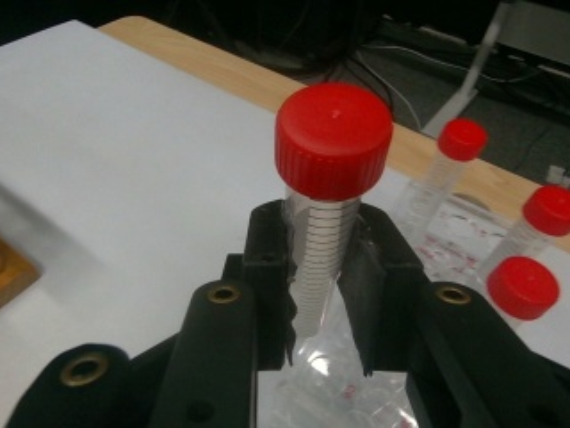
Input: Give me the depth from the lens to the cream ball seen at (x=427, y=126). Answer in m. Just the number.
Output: no cream ball visible
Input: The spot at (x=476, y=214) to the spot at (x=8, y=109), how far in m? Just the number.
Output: 0.437
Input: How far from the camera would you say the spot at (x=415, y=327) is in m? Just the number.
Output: 0.075
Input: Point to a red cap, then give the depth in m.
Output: (x=333, y=147), 0.053 meters
